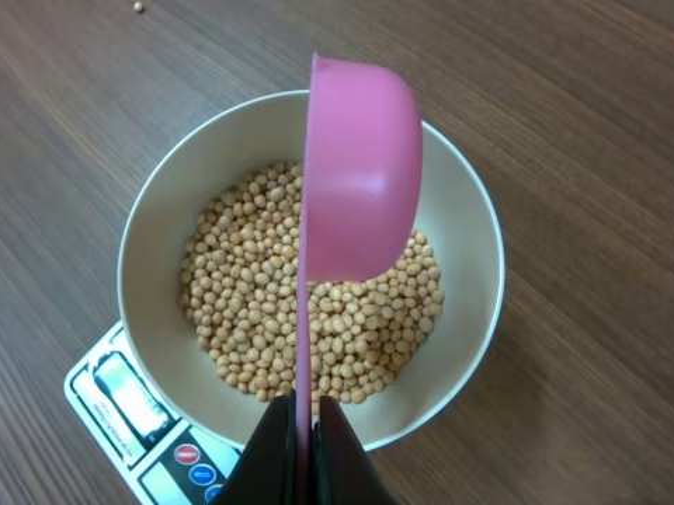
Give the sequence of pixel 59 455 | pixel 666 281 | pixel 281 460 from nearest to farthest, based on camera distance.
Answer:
pixel 281 460, pixel 59 455, pixel 666 281

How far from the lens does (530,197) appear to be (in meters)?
0.313

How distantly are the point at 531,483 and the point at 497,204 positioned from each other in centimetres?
16.9

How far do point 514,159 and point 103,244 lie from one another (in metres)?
0.296

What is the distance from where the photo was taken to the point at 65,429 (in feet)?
0.894

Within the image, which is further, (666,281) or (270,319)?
(666,281)

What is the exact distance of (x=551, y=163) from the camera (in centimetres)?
32.1

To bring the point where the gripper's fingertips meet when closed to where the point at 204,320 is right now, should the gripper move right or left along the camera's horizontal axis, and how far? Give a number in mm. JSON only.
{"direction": "left", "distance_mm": 62}

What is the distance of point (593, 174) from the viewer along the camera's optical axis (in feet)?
1.041

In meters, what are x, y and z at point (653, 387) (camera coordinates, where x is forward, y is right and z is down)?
(0.271, 0.181, 0.078)

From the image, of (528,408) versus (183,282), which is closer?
(183,282)

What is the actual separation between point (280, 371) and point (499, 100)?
0.251 m

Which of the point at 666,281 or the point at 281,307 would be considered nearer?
the point at 281,307

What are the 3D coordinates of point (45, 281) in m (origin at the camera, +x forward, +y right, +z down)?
(0.305, -0.205, 0.020)

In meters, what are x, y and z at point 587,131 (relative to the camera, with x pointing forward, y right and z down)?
(0.329, 0.175, -0.085)

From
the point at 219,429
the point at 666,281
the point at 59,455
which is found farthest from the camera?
the point at 666,281

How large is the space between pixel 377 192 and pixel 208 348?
0.153 meters

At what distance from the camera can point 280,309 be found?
0.236 m

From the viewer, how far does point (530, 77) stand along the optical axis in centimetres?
34.6

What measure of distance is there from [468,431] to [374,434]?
0.109m

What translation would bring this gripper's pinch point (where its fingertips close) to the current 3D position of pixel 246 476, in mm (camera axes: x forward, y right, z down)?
(-33, -6, -4)

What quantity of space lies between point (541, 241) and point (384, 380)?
0.149m

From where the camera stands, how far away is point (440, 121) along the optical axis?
33.6 centimetres

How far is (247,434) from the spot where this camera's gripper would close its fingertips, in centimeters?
10.3

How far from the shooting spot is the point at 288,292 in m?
0.239

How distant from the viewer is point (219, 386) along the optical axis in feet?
0.723

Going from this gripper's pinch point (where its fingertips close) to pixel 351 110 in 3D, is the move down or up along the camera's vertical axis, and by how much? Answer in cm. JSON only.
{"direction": "up", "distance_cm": 7.3}
